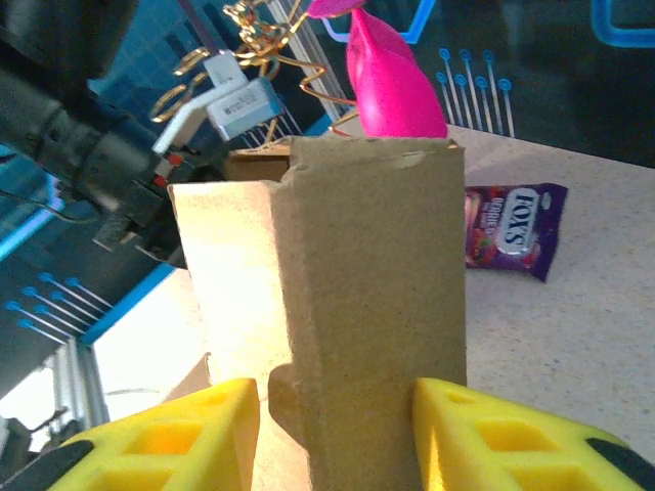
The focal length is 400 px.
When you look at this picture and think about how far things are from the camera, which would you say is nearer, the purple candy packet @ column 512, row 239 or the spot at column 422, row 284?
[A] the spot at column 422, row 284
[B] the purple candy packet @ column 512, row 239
[A] the spot at column 422, row 284
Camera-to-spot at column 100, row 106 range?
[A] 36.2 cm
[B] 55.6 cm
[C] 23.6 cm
[C] 23.6 cm
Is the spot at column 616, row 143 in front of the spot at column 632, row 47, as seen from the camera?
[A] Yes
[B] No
[B] No
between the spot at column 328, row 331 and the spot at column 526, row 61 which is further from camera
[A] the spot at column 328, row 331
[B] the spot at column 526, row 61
[B] the spot at column 526, row 61
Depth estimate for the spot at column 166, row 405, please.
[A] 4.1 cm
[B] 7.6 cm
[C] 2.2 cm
[B] 7.6 cm
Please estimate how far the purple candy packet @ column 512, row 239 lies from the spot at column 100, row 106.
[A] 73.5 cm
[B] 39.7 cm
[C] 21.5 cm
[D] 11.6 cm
[B] 39.7 cm
